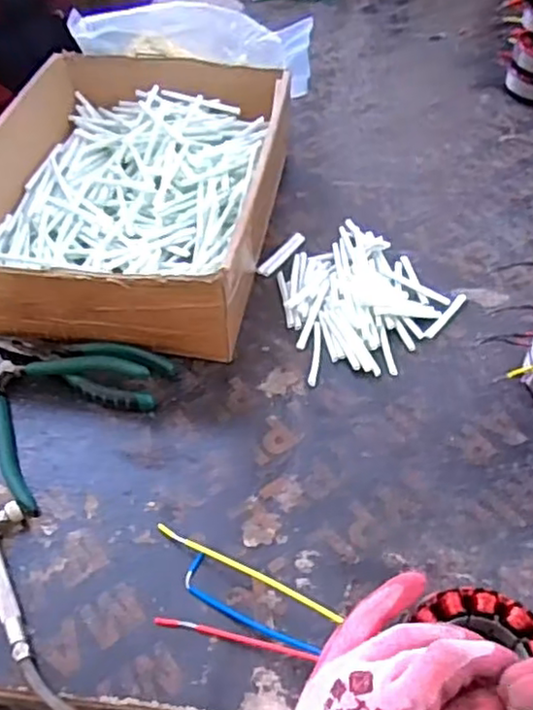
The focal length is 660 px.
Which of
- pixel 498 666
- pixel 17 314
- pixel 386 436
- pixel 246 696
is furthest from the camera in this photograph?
pixel 17 314

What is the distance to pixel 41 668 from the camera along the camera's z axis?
368 mm

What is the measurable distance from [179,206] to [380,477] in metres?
0.310

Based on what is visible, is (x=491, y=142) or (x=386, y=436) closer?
(x=386, y=436)

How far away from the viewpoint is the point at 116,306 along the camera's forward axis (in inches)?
19.05

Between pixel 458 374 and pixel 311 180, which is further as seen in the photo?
pixel 311 180

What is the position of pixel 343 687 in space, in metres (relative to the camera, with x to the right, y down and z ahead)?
(0.037, 0.162, 0.313)

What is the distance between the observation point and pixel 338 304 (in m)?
0.551

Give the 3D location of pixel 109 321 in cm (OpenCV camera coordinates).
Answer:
(-12.0, -2.5, 50.4)

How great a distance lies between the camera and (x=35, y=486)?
0.451 meters

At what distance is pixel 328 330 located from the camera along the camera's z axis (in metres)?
0.539

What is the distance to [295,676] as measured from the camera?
36.6 centimetres

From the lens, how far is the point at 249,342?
1.761 ft

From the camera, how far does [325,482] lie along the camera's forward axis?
1.478ft

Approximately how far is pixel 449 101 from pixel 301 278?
0.363m

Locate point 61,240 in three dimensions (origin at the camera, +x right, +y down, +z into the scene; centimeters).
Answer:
(-18.2, -10.1, 59.5)

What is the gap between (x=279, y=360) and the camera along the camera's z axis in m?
0.526

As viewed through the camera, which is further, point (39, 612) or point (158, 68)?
point (158, 68)

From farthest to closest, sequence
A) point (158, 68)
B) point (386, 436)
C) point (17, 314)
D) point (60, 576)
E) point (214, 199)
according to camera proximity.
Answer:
point (158, 68) > point (214, 199) > point (17, 314) > point (386, 436) > point (60, 576)

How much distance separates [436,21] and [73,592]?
0.867 m

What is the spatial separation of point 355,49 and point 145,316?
0.572 meters

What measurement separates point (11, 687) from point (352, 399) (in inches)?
11.61

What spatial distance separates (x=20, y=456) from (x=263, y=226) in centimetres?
30.4
